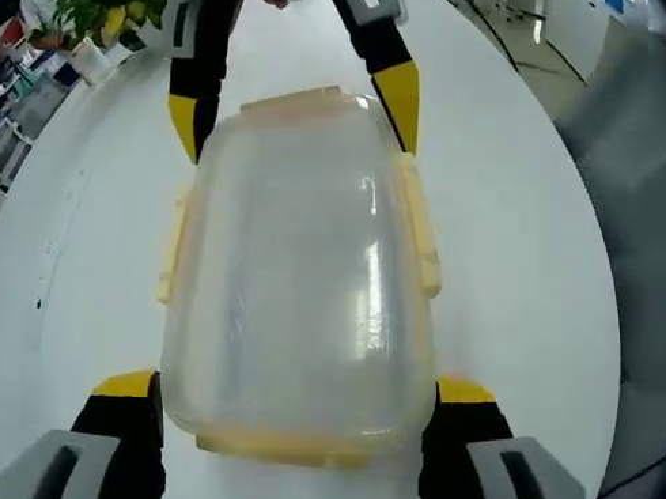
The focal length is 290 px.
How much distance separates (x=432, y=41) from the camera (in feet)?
0.927

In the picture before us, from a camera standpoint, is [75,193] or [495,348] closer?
[495,348]

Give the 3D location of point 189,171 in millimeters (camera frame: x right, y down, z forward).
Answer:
(-134, -74, 241)

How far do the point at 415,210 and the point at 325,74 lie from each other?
0.243m

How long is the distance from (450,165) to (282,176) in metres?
0.141

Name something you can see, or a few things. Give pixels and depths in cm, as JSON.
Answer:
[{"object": "lidded container", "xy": [298, 275], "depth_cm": 10.4}, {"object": "latches", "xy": [420, 227], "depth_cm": 10.6}]

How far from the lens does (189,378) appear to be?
9.2cm

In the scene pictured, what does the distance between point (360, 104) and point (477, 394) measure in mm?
141

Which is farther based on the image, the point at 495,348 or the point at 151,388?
the point at 495,348

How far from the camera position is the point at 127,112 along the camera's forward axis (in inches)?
13.36

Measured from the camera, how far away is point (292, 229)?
0.367 ft

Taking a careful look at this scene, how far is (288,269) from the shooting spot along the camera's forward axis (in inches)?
4.13

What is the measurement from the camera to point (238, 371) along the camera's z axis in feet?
0.301

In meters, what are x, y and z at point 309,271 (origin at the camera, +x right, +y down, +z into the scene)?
(-0.009, 0.008, 0.104)

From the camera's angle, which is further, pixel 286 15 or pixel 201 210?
pixel 286 15

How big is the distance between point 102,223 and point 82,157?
0.216 m

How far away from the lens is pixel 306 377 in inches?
3.51

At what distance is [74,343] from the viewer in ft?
0.600
